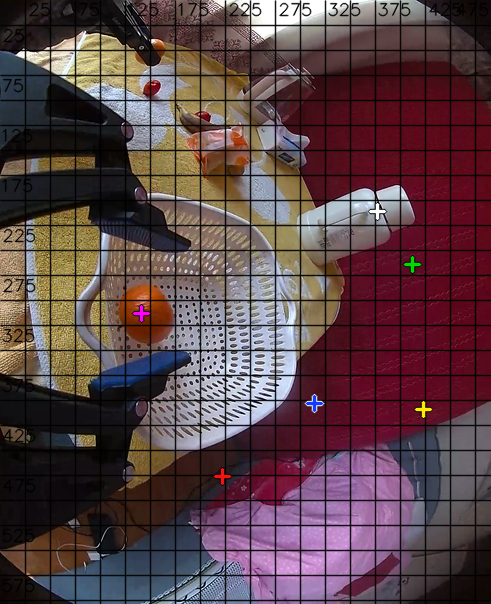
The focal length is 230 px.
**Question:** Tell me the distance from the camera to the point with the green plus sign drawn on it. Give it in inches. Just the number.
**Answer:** 27.7

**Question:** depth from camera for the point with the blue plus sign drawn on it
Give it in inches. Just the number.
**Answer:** 34.7

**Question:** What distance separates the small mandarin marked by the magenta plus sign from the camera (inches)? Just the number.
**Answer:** 4.9

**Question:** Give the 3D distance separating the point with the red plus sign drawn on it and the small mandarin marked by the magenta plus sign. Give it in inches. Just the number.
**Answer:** 46.0

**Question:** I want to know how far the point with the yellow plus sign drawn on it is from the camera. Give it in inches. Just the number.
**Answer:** 27.1

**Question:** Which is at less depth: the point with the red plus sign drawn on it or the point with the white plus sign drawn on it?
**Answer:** point with the white plus sign drawn on it

